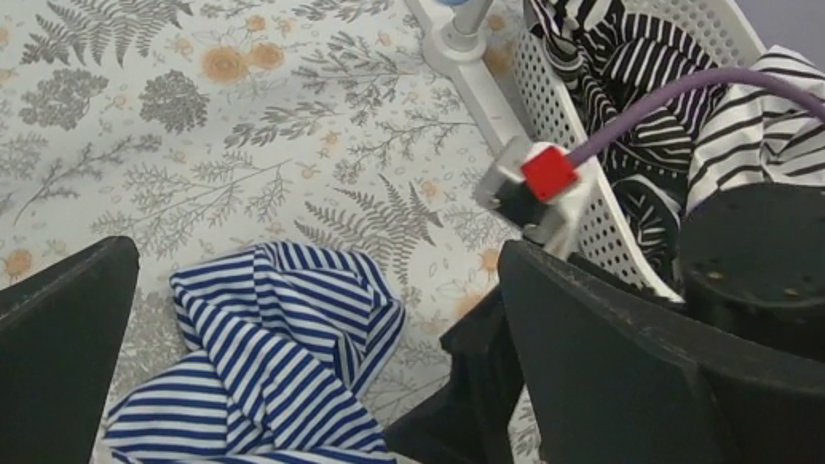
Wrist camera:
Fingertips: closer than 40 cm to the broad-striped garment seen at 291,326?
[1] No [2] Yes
[2]
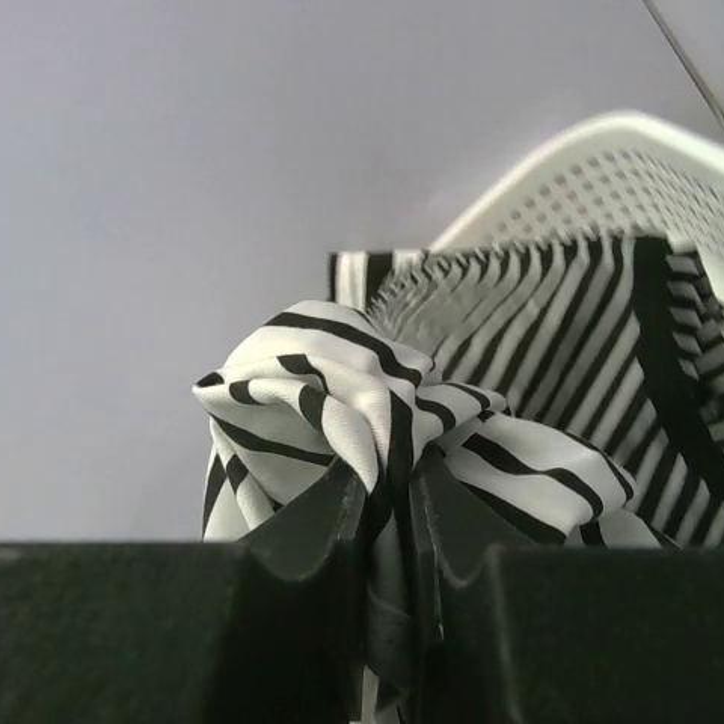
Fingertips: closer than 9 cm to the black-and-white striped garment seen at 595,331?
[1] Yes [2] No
[2]
